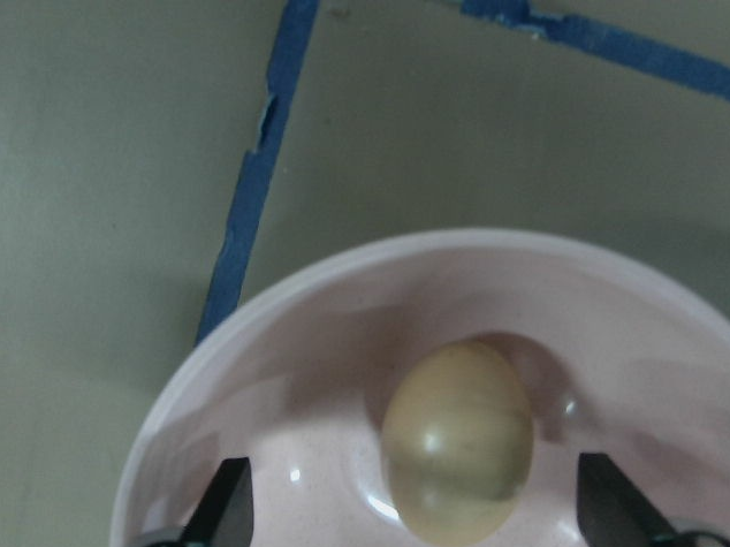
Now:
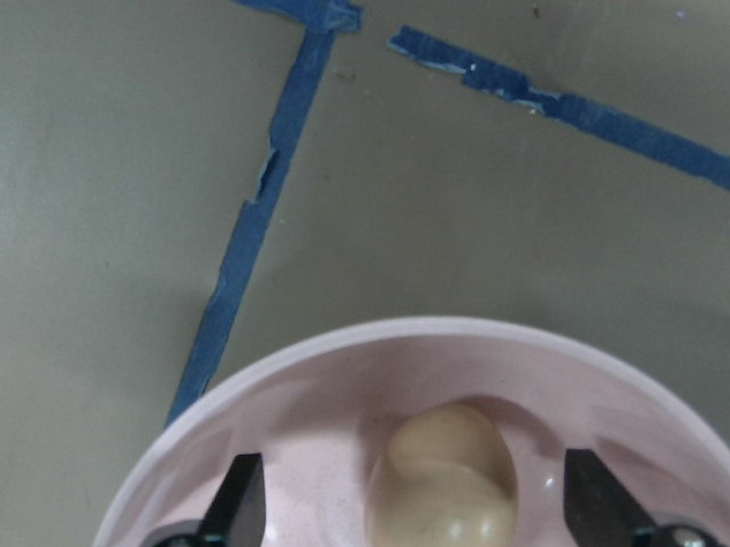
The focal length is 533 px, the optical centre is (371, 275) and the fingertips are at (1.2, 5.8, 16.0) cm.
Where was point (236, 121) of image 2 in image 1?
[232, 69]
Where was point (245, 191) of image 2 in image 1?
[246, 141]
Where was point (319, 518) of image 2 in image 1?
[343, 469]
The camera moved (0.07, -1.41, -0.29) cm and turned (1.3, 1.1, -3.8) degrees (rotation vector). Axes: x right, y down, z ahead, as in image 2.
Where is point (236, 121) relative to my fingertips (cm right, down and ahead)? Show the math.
Same point in image 1: (232, 69)
Lens distortion: small
Corrected for the turn = (232, 69) rotated by (-1.3, -1.1, 3.8) degrees = (236, 73)
Parallax in y = 73 - 121 = -48 px
Pixels from centre = 73 - 275 = -202 px
Depth = (focal length * move down - pixels from centre * move ahead) / parallax = (533 * (-1.41) - (-202) * (-0.29)) / (-48) = (-751.53 - 58.58) / (-48) = -810.11 / (-48) = 16.9 cm
Right of the camera = (x - centre x) * depth / focal length = (236 - 371) * 16.9 / 533 = -4.3 cm
Down from the camera = (y - centre y) * depth / focal length = (121 - 275) * 16.9 / 533 = -4.9 cm
Offset = (right, down, depth) - fingertips = (-4.3, -4.9, 16.9) - (1.2, 5.8, 16.0) = (-5.5, -10.7, 0.9) cm
Between the fingers? no
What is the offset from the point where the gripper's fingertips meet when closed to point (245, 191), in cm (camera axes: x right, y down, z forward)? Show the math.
Same point in image 1: (246, 141)
Lens distortion: small
Corrected for the turn = (246, 141) rotated by (-1.3, -1.1, 3.8) degrees = (245, 145)
Parallax in y = 145 - 191 = -46 px
Pixels from centre = 145 - 275 = -130 px
Depth = (focal length * move down - pixels from centre * move ahead) / parallax = (533 * (-1.41) - (-130) * (-0.29)) / (-46) = (-751.53 - 37.7) / (-46) = -789.23 / (-46) = 17.2 cm
Right of the camera = (x - centre x) * depth / focal length = (245 - 371) * 17.2 / 533 = -4.1 cm
Down from the camera = (y - centre y) * depth / focal length = (191 - 275) * 17.2 / 533 = -2.7 cm
Offset = (right, down, depth) - fingertips = (-4.1, -2.7, 17.2) - (1.2, 5.8, 16.0) = (-5.3, -8.5, 1.2) cm
Between the fingers? no
